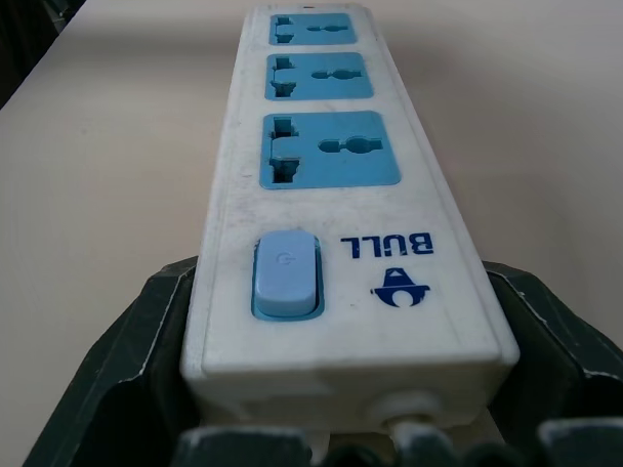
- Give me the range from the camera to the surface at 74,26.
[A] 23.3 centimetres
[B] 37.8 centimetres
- [A] 23.3 centimetres
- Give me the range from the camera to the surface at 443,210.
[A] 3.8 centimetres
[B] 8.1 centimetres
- [B] 8.1 centimetres
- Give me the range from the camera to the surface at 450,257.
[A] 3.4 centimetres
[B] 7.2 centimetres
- [B] 7.2 centimetres
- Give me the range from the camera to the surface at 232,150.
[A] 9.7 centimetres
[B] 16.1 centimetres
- [A] 9.7 centimetres
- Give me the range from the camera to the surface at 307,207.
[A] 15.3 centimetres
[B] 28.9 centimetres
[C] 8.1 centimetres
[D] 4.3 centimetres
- [C] 8.1 centimetres
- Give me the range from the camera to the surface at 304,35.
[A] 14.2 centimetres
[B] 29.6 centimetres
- [A] 14.2 centimetres
